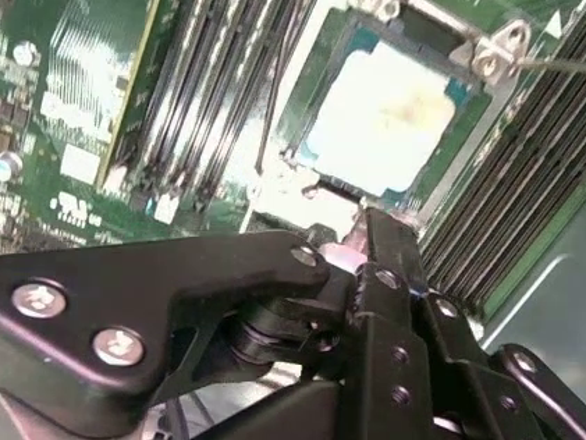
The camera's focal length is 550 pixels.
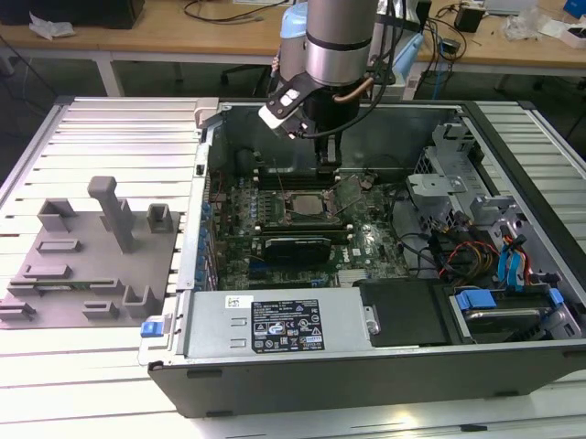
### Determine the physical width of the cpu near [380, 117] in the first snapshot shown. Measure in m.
0.044 m

